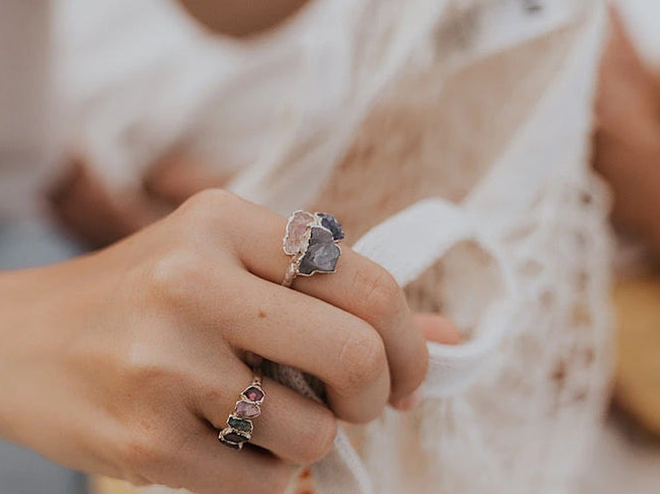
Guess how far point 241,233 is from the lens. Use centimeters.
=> ~28.5 centimeters
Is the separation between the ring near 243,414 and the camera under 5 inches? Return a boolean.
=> False
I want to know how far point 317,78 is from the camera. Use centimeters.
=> ~34.7 centimeters
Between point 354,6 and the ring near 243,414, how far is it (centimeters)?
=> ~17.0 centimeters
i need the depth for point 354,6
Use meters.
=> ~0.372 meters
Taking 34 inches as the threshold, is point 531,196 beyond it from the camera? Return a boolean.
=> False
